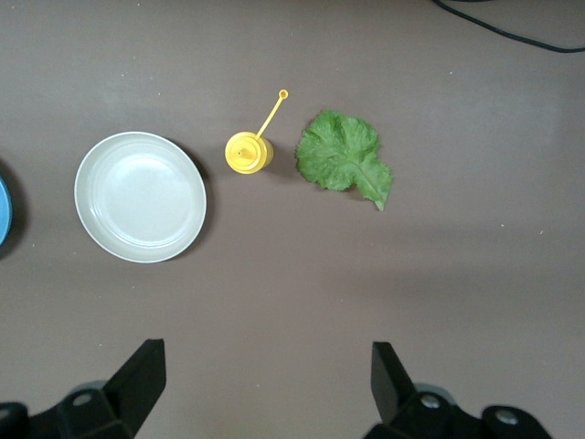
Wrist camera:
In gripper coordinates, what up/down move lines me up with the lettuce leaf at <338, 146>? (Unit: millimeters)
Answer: The TCP, moving up or down in the tool frame to center on the lettuce leaf at <338, 146>, needs to go 127 mm up.
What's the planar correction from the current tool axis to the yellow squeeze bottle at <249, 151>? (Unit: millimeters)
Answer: Aligning the claw with the yellow squeeze bottle at <249, 151> in the gripper's own frame takes 37 mm left and 109 mm up.
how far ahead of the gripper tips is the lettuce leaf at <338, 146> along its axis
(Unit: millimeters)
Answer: 378 mm or so.
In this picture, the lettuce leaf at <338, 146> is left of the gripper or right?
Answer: Right, judging by the image.
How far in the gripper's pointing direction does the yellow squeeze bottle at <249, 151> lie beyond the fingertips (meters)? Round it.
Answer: 0.24 m from the fingertips.
